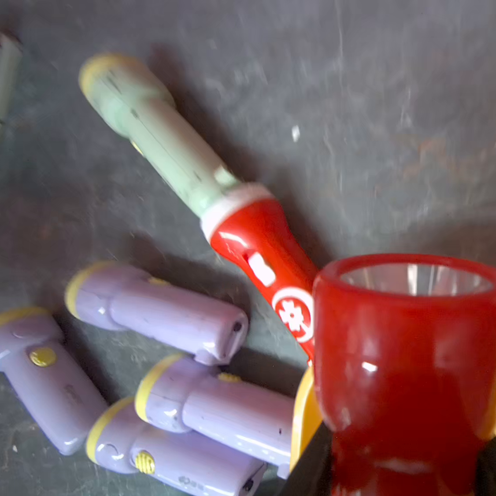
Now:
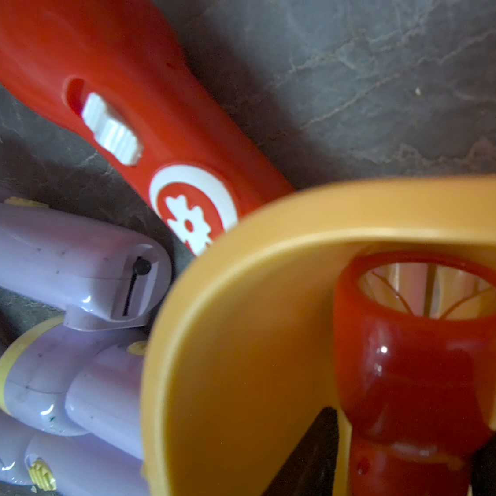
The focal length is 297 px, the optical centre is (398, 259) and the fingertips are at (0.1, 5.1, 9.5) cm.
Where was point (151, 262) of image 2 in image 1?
[242, 325]
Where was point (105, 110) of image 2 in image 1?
[262, 262]
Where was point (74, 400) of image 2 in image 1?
[189, 406]
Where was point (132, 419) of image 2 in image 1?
[232, 417]
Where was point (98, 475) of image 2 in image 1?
[190, 459]
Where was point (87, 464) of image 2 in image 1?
[182, 453]
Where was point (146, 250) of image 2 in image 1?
[241, 318]
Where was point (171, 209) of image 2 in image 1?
[283, 306]
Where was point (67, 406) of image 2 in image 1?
[183, 411]
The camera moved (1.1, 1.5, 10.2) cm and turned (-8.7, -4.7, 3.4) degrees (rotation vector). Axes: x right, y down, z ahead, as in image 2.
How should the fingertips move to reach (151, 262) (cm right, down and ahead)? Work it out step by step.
Same point in image 1: (242, 325)
Lens distortion: small
Corrected for the turn = (242, 325) rotated by (8.7, 4.7, -3.4) degrees = (278, 285)
Disparity in x = 278 - 151 = 127 px
Pixels from centre = 278 - 398 = -120 px
Depth = (focal length × move right - pixels from centre × move ahead) / disparity = (297 × 1.1 - (-120) × 10.2) / 127 = (326.7 - (-1224)) / 127 = 1550.7 / 127 = 12.2 cm
Right of the camera = (x - centre x) × depth / focal length = (151 - 398) × 12.2 / 297 = -10.1 cm
Down from the camera = (y - centre y) × depth / focal length = (262 - 259) × 12.2 / 297 = 0.1 cm
Offset = (right, down, depth) - fingertips = (-10.1, 0.1, 12.2) - (0.1, 5.1, 9.5) = (-10.2, -5.0, 2.7) cm
Would the fingertips close on that exact spot? no
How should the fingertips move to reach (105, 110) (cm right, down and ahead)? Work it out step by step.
Same point in image 1: (262, 262)
Lens distortion: small
Corrected for the turn = (262, 262) rotated by (8.7, 4.7, -3.4) degrees = (289, 224)
Disparity in x = 289 - 105 = 184 px
Pixels from centre = 289 - 398 = -109 px
Depth = (focal length × move right - pixels from centre × move ahead) / disparity = (297 × 1.1 - (-109) × 10.2) / 184 = (326.7 - (-1111.8)) / 184 = 1438.5 / 184 = 7.8 cm
Right of the camera ≈ -7.8 cm
Down from the camera ≈ -3.7 cm
Offset = (right, down, depth) - fingertips = (-7.8, -3.7, 7.8) - (0.1, 5.1, 9.5) = (-7.9, -8.8, -1.7) cm
Would the fingertips close on that exact spot? no
